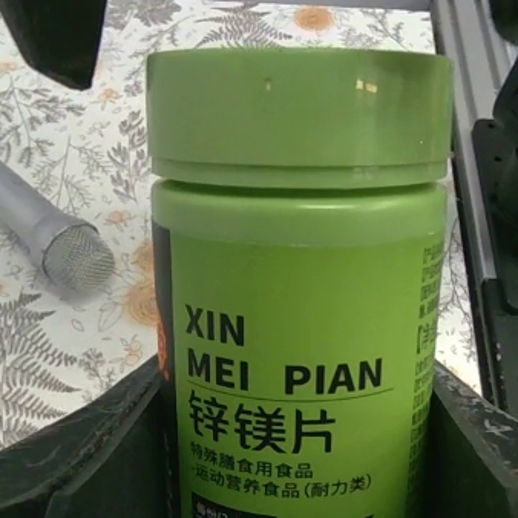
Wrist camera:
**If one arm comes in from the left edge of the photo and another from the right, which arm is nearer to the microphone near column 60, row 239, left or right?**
left

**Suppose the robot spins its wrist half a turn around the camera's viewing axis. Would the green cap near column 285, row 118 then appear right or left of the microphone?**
left

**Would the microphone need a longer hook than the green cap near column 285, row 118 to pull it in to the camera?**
yes

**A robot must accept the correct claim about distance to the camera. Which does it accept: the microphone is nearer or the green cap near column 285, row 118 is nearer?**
the green cap is nearer

